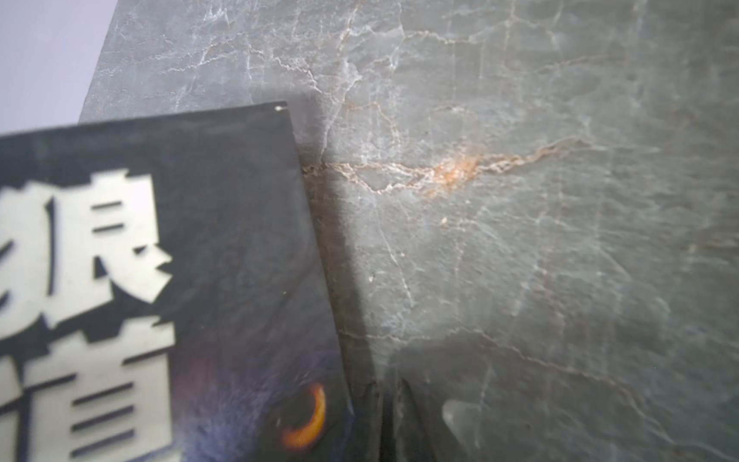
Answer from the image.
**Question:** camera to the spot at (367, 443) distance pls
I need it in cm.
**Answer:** approx. 6.7 cm

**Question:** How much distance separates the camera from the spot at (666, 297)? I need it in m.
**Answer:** approx. 0.065 m

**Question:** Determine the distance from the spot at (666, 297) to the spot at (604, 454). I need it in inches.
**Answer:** approx. 1.5 in

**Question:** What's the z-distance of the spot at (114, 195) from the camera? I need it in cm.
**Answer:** approx. 10.6 cm

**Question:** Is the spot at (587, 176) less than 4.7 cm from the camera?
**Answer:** no

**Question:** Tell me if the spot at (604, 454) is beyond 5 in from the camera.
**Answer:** no

